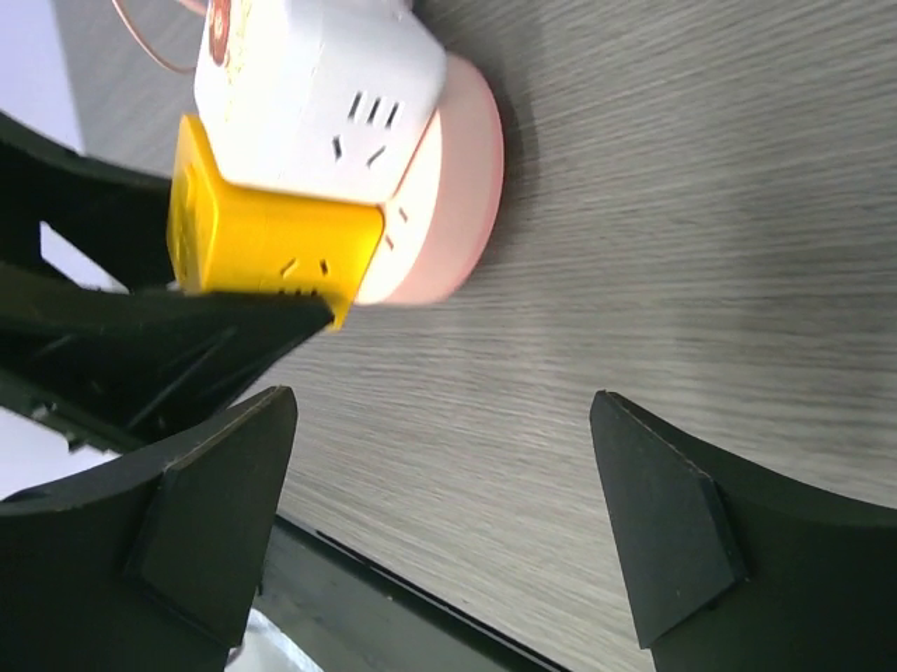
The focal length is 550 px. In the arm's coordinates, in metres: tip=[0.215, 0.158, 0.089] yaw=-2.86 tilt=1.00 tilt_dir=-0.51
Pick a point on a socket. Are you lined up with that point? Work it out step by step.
Socket: pixel (316, 91)
Where the gripper would land if it went straight down: (595, 353)
Offset right in the picture ~ -0.035 m
Offset up in the picture ~ 0.081 m
Picture right, in the arm's axes = (cos(yaw), sin(yaw)) = (cos(-2.86), sin(-2.86)) = (-0.961, -0.278)
Picture up, in the arm's axes = (-sin(yaw), cos(yaw)) = (0.278, -0.961)
Move = offset right * picture right + offset up * picture up = -0.035 * (-0.961, -0.278) + 0.081 * (0.278, -0.961) = (0.056, -0.068) m
Target = tip + move = (0.215, 0.158) + (0.056, -0.068) = (0.271, 0.090) m
Length of the move = sqrt(0.056**2 + (-0.068)**2) = 0.088 m
Lined up (within 0.02 m)? 0.088 >= 0.02, so no
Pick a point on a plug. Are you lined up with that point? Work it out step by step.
Plug: pixel (266, 238)
Where the gripper would land if it went straight down: (595, 353)
Offset right in the picture ~ -0.065 m
Offset up in the picture ~ 0.041 m
Picture right, in the arm's axes = (cos(yaw), sin(yaw)) = (cos(-2.86), sin(-2.86)) = (-0.961, -0.278)
Picture up, in the arm's axes = (-sin(yaw), cos(yaw)) = (0.278, -0.961)
Move = offset right * picture right + offset up * picture up = -0.065 * (-0.961, -0.278) + 0.041 * (0.278, -0.961) = (0.074, -0.021) m
Target = tip + move = (0.215, 0.158) + (0.074, -0.021) = (0.289, 0.137) m
Length of the move = sqrt(0.074**2 + (-0.021)**2) = 0.077 m
Lined up (within 0.02 m)? 0.077 >= 0.02, so no
